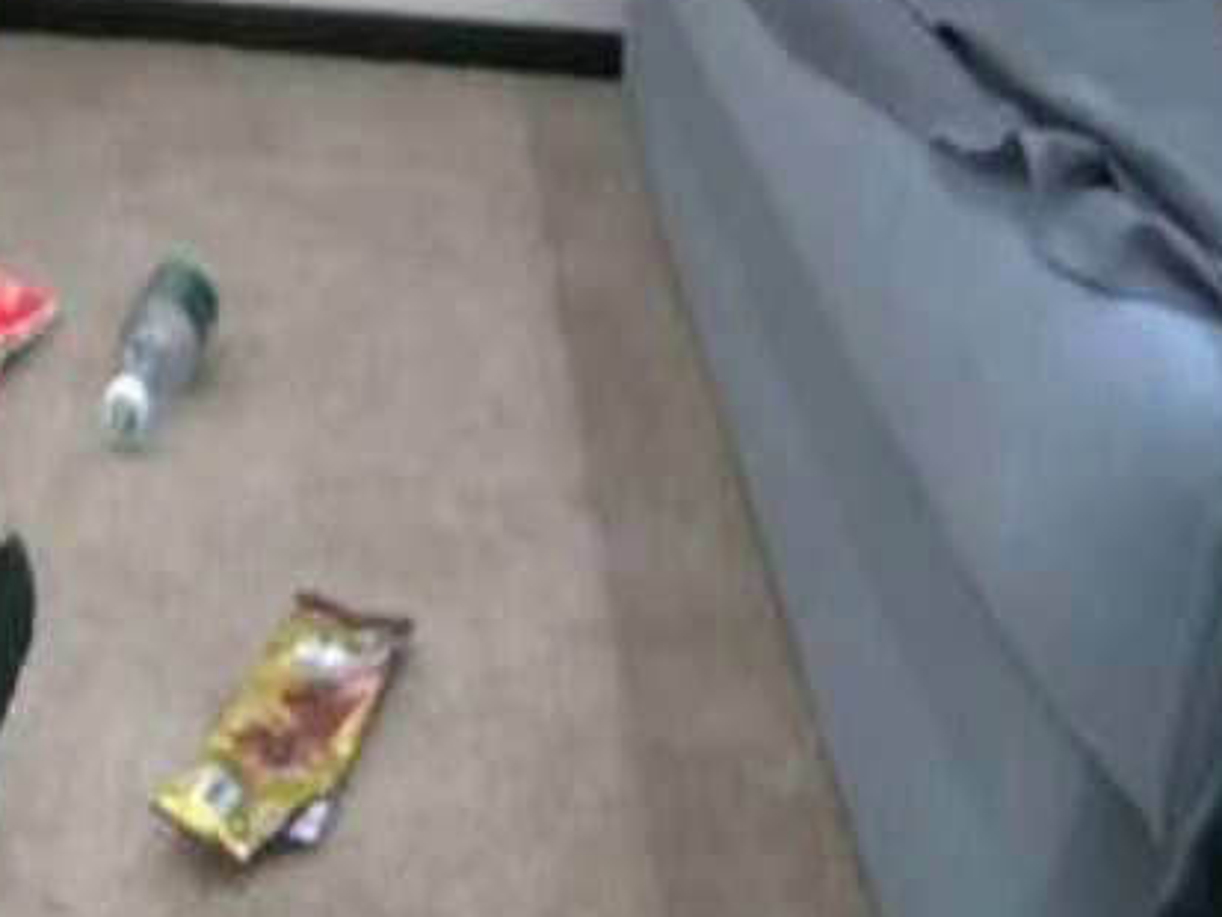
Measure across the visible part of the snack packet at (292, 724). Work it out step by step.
Actual size ~ 7.8 cm
Opposite edges: (240, 687), (351, 766)
Apparent size = sqrt((351 - 240)**2 + (766 - 687)**2) = 136 px
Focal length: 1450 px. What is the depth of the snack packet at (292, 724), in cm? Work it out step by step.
Distance from the camera = focal length * actual size / apparent size = 1450 * 7.8 / 136 = 83.2 cm
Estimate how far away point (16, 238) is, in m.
1.327
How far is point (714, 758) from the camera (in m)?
0.826
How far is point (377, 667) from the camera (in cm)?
84.6
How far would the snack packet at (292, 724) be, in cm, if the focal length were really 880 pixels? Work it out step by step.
Distance from the camera = focal length * actual size / apparent size = 880 * 7.8 / 136 = 50.5 cm
